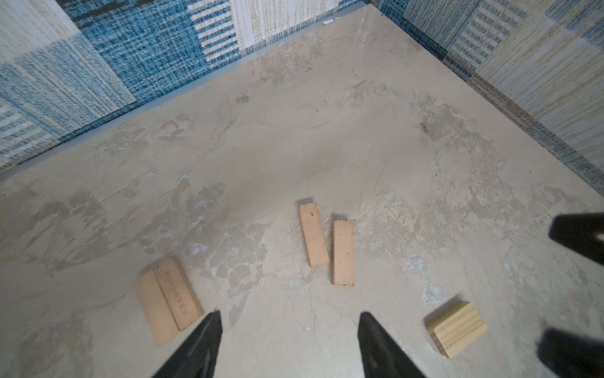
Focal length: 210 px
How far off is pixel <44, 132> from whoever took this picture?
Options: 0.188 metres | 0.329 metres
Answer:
0.329 metres
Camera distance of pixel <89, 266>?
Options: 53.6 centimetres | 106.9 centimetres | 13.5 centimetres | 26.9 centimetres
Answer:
26.9 centimetres
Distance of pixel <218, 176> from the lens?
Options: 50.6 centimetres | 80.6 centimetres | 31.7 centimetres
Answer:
31.7 centimetres
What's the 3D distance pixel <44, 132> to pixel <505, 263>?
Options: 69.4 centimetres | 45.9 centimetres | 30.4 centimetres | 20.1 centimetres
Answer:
69.4 centimetres
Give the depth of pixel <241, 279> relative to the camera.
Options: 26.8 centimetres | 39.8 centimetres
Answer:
26.8 centimetres
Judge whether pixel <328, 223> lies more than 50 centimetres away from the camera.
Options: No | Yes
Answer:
No
